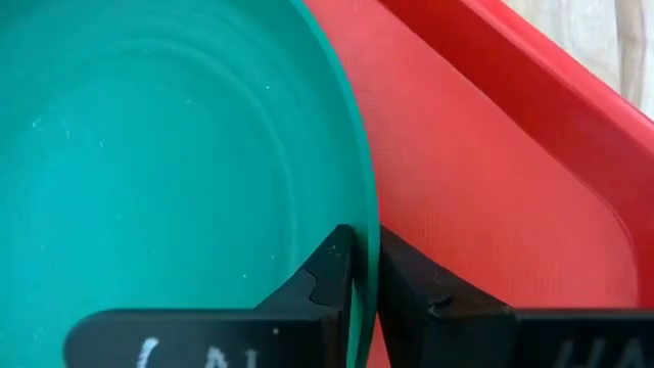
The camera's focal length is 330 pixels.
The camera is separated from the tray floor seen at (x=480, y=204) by 13.3 centimeters.
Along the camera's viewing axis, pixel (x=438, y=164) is 13.8 centimeters out.
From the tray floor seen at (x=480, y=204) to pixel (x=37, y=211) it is 19.8 centimeters.
